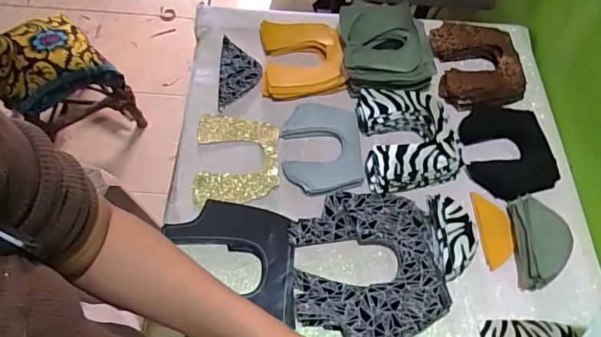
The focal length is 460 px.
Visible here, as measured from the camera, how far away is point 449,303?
56.6cm

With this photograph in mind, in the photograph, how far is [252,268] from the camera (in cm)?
60.1

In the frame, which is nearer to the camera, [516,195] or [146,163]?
[516,195]

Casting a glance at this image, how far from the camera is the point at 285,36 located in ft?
2.566

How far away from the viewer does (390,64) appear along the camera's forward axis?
0.727 meters

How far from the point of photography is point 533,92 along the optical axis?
0.787 metres

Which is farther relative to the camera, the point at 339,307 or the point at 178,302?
the point at 339,307

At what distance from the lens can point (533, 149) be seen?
2.218 feet

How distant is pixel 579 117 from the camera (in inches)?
26.65

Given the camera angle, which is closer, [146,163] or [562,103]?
[562,103]

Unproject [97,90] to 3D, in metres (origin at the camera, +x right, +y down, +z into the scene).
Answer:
(-0.595, -0.228, 1.340)

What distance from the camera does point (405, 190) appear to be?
664mm

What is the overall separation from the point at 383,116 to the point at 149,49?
1290 mm

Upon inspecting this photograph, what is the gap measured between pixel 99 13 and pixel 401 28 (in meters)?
1.430

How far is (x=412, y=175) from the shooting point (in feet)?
2.098

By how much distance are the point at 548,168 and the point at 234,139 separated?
46.0cm

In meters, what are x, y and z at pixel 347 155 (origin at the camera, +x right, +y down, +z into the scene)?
(0.069, -0.019, 0.672)

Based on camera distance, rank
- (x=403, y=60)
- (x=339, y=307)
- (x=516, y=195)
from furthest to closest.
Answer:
1. (x=403, y=60)
2. (x=516, y=195)
3. (x=339, y=307)

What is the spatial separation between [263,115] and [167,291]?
438mm

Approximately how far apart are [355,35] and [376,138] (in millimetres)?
185

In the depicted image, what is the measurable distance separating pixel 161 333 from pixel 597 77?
67.6cm

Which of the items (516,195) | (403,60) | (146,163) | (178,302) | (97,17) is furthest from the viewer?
(97,17)

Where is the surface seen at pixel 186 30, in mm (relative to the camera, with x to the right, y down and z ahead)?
(-441, -536, 1772)
